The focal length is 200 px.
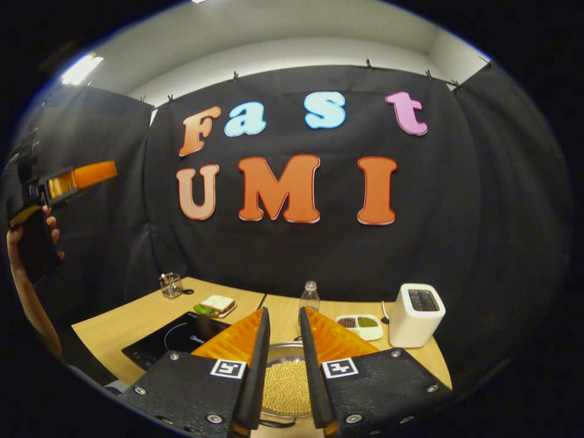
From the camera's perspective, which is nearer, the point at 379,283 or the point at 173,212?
the point at 379,283

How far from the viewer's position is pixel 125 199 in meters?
0.794

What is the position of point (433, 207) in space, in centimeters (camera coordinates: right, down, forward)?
(55.1, -5.3, 61.0)

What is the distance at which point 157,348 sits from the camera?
29.9 cm

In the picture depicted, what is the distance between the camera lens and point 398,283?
0.682m

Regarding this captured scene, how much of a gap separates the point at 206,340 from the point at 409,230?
79.4cm

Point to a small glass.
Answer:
(171,285)

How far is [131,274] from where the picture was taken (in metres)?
0.776

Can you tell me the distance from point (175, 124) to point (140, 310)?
3.621 feet

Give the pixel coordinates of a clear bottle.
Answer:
(309, 297)

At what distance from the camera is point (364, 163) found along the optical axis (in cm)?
65.6

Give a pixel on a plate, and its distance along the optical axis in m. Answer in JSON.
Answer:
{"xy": [230, 310], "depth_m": 0.633}

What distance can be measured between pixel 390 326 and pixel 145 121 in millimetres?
1756

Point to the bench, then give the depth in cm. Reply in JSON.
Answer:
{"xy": [135, 319], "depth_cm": 44.3}

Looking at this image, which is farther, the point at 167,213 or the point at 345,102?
the point at 167,213

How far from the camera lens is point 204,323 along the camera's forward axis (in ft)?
1.533

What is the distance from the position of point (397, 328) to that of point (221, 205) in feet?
2.816

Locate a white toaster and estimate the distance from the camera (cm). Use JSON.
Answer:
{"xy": [415, 314], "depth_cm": 37.9}

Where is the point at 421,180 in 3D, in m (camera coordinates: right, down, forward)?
(0.499, -0.170, 0.612)

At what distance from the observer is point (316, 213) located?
72.1 centimetres

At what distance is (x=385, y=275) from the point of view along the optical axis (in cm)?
69.0
